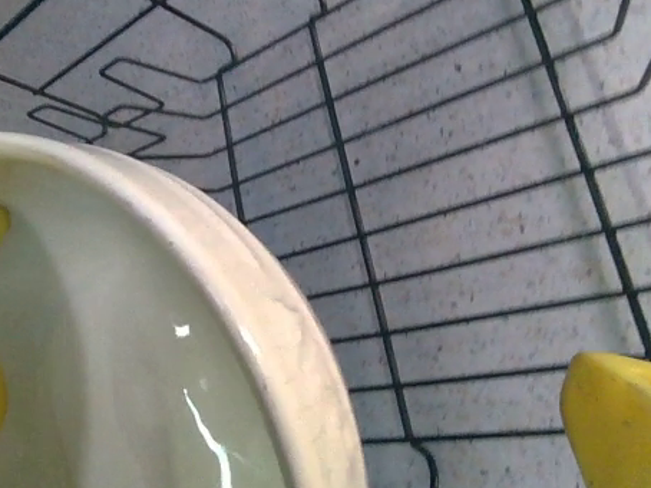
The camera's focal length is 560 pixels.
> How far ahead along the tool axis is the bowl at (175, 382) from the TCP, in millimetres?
21
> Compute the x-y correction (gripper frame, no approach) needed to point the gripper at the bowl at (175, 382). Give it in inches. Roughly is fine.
1 left and 1 down
